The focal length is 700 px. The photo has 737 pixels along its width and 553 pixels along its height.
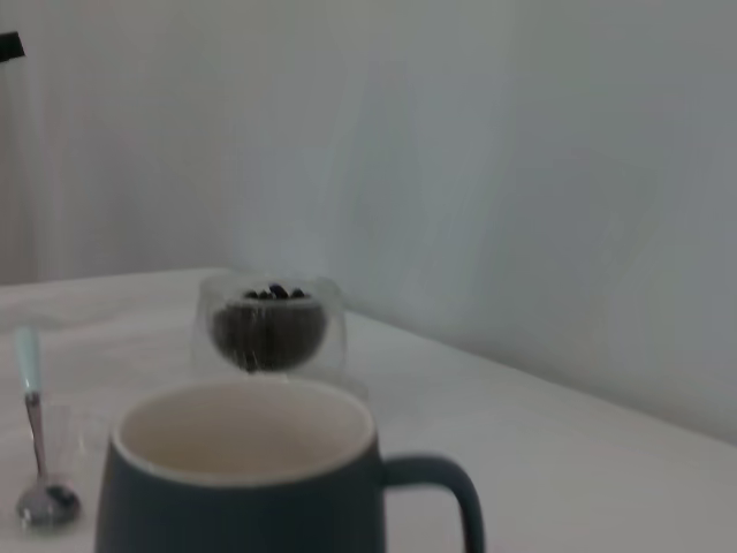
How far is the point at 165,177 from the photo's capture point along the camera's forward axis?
2.980 ft

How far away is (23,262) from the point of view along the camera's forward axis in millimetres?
1273

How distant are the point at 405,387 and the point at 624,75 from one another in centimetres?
25.6

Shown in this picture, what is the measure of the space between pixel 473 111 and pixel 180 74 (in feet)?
1.449

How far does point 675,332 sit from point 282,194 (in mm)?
421

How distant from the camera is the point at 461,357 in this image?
1.815ft

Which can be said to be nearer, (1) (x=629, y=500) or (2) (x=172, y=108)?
(1) (x=629, y=500)

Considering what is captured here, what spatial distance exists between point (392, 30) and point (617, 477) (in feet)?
1.292

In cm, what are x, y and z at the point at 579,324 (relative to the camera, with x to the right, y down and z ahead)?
(15.1, 3.4, 51.9)

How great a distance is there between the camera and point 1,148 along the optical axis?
1231mm

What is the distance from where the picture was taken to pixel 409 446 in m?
0.410

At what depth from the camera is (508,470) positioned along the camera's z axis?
390mm

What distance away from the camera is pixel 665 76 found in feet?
1.460

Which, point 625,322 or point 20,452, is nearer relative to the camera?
point 20,452

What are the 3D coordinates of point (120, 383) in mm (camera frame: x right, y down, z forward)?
(-181, 74, 496)

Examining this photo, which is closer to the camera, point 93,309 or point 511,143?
point 511,143

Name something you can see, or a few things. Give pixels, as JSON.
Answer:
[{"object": "cup", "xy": [270, 324]}]

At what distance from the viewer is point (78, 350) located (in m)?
0.557
